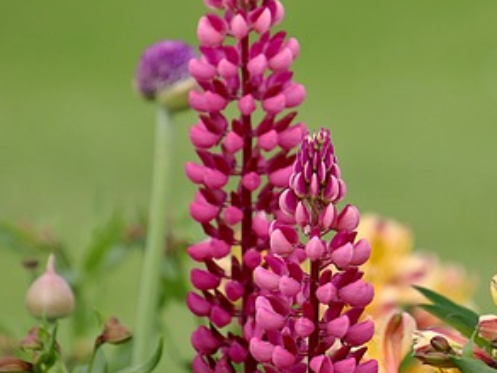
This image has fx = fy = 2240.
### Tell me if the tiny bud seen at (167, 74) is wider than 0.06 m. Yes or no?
No.

